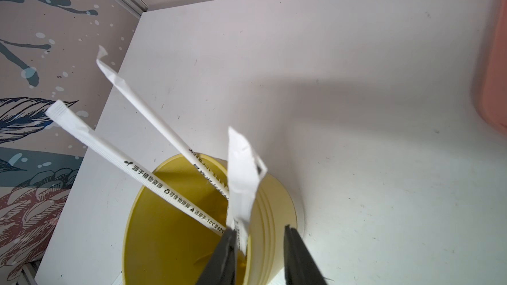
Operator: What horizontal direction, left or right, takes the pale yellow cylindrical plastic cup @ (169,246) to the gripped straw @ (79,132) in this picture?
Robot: left
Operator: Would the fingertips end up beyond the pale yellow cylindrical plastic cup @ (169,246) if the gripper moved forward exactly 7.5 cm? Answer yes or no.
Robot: yes
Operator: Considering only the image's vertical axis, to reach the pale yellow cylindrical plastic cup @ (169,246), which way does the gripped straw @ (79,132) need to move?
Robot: down
